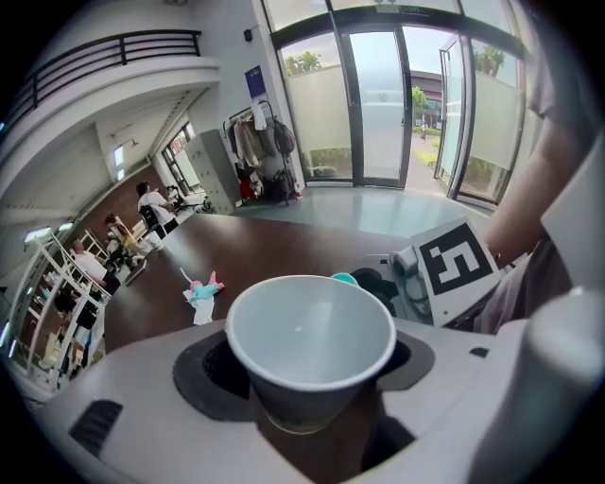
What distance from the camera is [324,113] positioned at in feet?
5.278

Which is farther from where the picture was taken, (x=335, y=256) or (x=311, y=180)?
(x=311, y=180)

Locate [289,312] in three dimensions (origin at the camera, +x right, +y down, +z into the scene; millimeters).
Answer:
(-11, 51, 99)

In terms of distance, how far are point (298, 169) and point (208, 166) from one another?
160.6 centimetres

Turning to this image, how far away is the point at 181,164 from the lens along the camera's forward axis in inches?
111.52

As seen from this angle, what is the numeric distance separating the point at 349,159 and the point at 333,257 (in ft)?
7.313

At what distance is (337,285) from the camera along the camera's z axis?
10.5 cm

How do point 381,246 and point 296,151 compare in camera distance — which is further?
point 296,151

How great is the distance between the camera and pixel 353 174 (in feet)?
6.857

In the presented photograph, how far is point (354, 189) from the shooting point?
2.113m

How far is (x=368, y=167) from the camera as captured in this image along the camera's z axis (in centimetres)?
196.0

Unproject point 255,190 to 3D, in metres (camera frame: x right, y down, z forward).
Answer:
(-0.804, -0.861, 2.172)

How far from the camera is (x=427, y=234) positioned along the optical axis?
11.3 cm

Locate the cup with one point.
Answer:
(310, 331)

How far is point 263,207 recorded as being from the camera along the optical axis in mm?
2182

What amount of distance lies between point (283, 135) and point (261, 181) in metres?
0.791

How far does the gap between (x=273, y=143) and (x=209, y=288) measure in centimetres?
214.8
